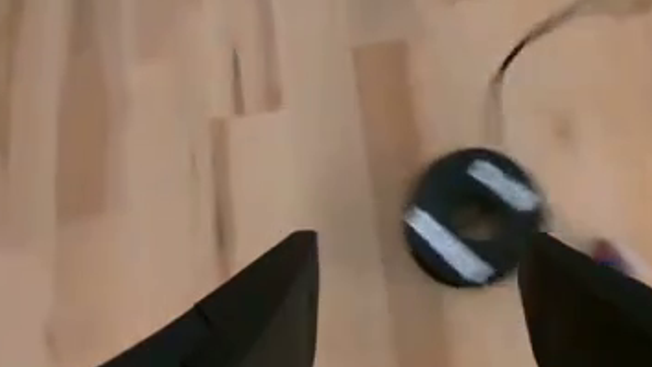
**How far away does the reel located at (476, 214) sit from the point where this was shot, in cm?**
From the lens, the reel located at (476, 214) is about 31.5 cm away.

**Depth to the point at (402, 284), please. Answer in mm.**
The point at (402, 284) sits 313 mm from the camera.

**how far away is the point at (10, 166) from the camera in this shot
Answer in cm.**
Looking through the camera, the point at (10, 166) is about 35.2 cm away.

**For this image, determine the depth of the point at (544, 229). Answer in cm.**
Along the camera's viewing axis, the point at (544, 229) is 31.1 cm out.

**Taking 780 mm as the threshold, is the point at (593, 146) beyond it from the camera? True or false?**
false

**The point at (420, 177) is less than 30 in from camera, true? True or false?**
true

